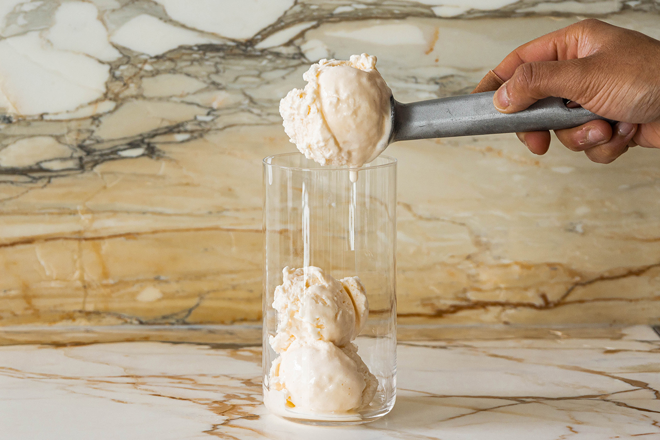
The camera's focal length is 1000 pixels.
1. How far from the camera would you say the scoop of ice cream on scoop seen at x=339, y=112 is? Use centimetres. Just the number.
56.1
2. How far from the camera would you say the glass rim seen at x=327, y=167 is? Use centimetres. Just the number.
62.6
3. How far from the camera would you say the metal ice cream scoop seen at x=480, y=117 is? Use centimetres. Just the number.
57.9
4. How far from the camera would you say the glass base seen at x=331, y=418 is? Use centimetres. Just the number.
58.4
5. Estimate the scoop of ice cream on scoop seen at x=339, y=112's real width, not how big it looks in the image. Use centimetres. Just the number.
6.3
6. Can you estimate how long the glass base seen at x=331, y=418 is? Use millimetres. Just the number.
71
